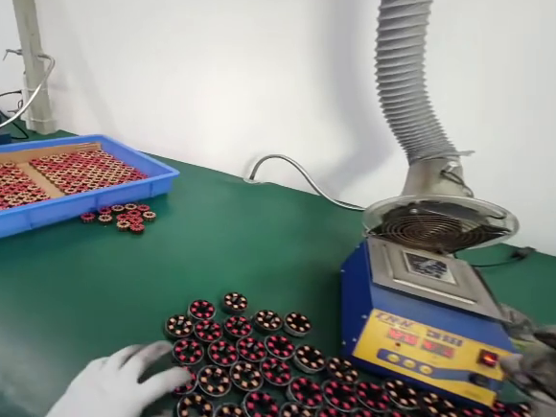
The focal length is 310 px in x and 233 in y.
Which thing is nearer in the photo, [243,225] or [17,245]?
[17,245]

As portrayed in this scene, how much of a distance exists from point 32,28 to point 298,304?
107.1 centimetres

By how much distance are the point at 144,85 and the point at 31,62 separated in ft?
1.115

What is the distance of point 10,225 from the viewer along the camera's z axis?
411 millimetres

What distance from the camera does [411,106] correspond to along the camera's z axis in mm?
628

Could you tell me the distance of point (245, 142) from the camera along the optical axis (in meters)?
0.860

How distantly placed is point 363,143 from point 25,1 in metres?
0.966

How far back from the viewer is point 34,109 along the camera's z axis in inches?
30.48

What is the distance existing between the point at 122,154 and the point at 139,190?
24.0 centimetres

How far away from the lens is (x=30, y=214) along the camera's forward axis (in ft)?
1.423

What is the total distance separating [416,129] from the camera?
2.101 feet

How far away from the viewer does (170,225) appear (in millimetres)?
599

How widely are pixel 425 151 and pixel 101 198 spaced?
0.610 metres

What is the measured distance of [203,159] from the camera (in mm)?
910

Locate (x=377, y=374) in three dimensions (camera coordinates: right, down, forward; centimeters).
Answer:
(10.8, 25.9, 42.9)

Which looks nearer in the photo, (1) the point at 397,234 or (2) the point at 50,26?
(1) the point at 397,234

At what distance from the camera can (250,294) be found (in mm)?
493

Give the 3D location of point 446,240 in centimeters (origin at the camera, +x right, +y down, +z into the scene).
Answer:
(23.5, 6.1, 56.7)

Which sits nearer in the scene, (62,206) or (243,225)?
(62,206)

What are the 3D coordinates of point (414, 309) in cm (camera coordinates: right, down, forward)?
(15.7, 16.4, 46.1)

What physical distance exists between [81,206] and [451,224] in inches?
23.63
